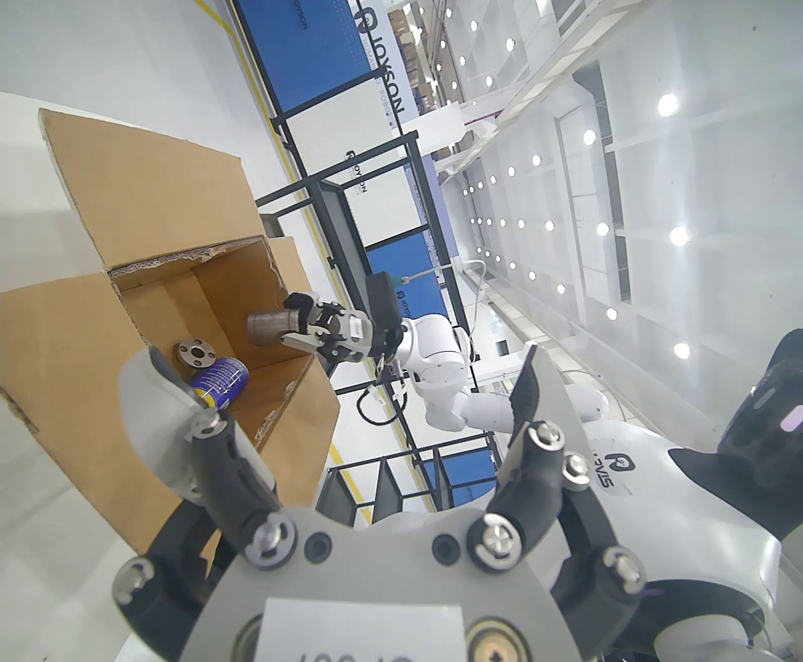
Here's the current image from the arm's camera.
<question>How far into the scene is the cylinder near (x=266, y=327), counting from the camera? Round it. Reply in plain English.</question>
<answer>16 in, roughly.</answer>
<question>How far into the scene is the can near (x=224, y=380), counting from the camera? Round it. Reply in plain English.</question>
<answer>18 in, roughly.</answer>
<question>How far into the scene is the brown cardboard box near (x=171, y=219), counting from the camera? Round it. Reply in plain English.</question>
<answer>12 in, roughly.</answer>
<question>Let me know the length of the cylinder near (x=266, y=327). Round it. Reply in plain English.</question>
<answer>Probably 3 in.</answer>
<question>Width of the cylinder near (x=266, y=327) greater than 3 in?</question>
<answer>no</answer>
